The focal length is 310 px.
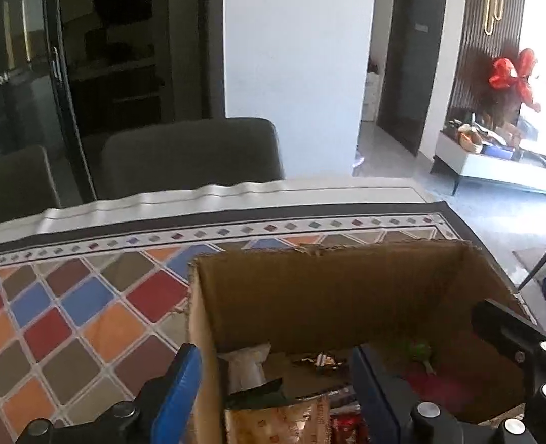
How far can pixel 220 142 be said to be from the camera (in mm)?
605

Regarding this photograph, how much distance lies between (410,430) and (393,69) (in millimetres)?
3624

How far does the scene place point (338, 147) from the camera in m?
1.433

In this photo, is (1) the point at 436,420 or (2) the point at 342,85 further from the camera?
(2) the point at 342,85

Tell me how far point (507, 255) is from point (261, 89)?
175.3cm

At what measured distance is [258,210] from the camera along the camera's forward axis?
529 millimetres

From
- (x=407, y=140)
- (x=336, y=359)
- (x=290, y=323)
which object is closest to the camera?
(x=290, y=323)

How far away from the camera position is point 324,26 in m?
1.081

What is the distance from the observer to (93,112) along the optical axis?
2.760 metres

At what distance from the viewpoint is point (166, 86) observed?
137.9cm

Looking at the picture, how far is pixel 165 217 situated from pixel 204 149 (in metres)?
0.169

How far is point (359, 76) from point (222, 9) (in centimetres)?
63.6

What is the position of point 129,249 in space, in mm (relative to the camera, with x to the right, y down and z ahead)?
(-222, 37, 445)

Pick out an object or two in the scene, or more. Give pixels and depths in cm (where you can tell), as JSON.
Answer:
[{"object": "red packet", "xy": [348, 438], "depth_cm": 20.6}, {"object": "open cardboard box", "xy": [330, 291], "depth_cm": 24.2}, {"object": "tan biscuit packet", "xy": [274, 438]}, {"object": "diamond-patterned tablecloth", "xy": [41, 331], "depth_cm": 30.9}]

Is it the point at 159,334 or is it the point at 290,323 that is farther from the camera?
the point at 159,334

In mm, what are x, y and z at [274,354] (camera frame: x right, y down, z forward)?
(2, 129, 287)

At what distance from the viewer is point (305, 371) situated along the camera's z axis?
0.917 ft

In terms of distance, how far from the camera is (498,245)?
1.670m
